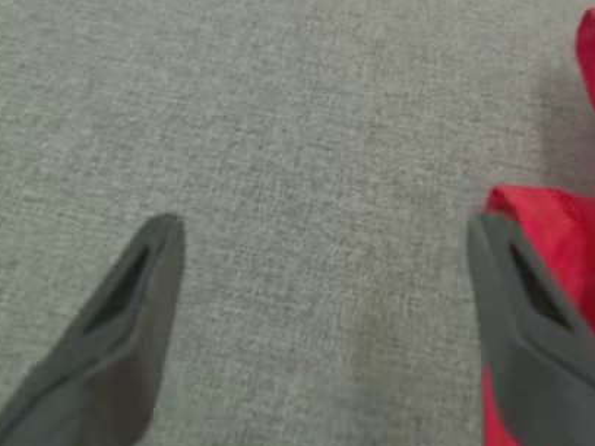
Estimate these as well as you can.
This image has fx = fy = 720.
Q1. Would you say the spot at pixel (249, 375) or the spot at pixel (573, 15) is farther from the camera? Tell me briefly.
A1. The spot at pixel (573, 15).

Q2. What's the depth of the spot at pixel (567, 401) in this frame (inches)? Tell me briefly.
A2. Around 3.0 in.

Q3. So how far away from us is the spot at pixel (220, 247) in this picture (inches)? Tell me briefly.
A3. Looks like 6.2 in.

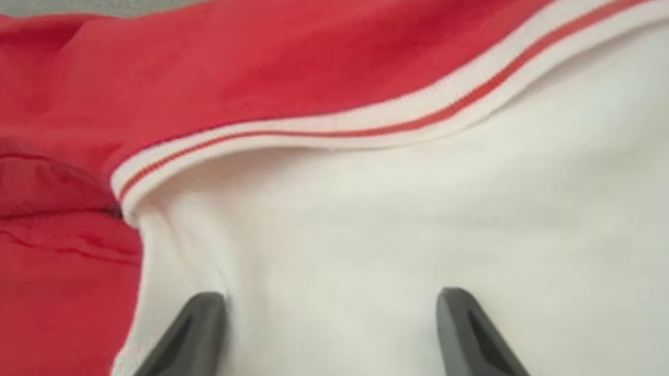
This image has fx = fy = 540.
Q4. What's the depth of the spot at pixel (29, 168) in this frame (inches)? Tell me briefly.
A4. Around 7.3 in.

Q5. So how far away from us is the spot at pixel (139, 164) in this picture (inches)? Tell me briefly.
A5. Looks like 5.9 in.

